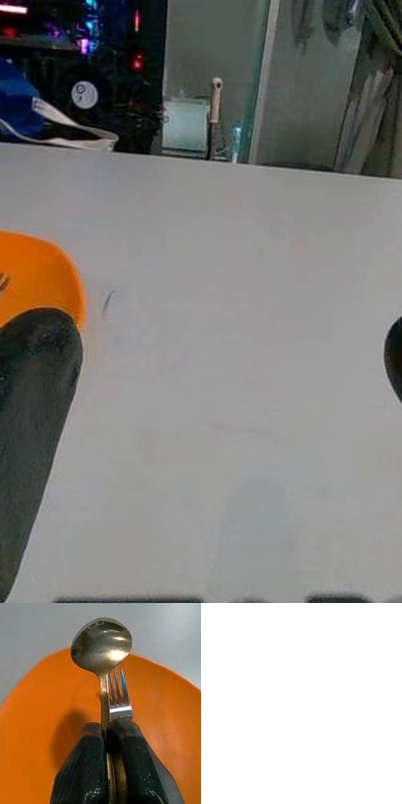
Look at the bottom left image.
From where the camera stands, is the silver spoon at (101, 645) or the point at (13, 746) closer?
silver spoon at (101, 645)
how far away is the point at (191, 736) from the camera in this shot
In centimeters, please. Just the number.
18.1
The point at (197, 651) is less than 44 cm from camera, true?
yep
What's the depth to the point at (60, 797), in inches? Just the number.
2.3
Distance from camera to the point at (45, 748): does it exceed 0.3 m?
nope
